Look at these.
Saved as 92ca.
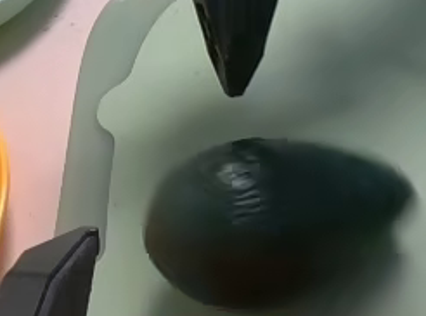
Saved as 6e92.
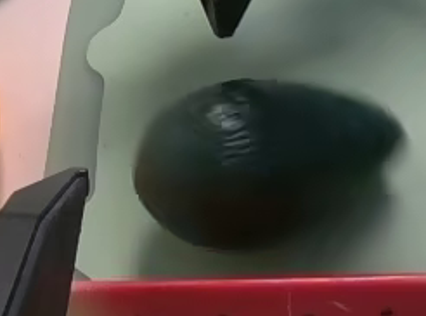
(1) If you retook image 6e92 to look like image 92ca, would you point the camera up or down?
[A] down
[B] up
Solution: B
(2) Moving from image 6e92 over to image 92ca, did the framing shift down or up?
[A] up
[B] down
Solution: A
